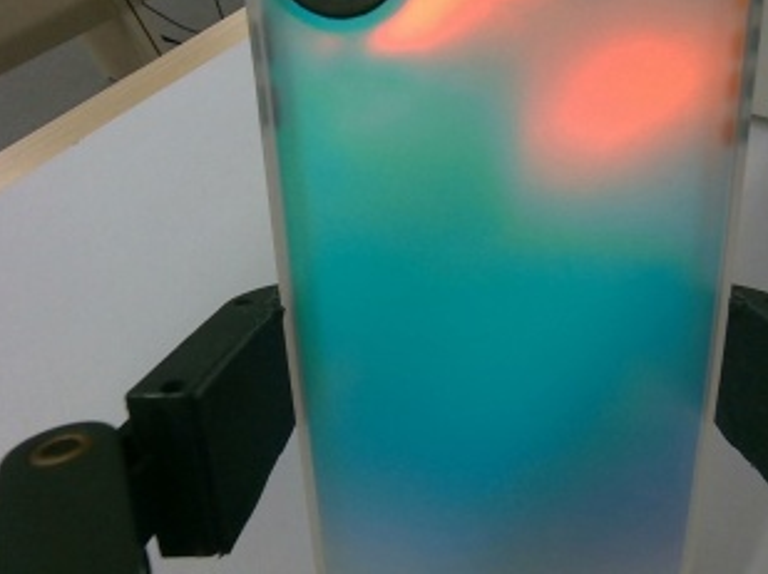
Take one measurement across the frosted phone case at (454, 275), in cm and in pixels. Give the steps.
Real size ≈ 6.8 cm
Edge pixels: (282, 275), (722, 275)
Apparent size = 722 - 282 = 440 px
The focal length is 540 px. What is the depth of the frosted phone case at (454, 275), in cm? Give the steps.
Distance = focal length * real size / apparent size = 540 * 6.8 / 440 = 8.3 cm
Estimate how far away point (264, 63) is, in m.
0.081
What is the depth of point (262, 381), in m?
0.081
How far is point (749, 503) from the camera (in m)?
0.158
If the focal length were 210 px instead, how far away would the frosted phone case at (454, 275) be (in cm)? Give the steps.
Distance = focal length * real size / apparent size = 210 * 6.8 / 440 = 3.2 cm
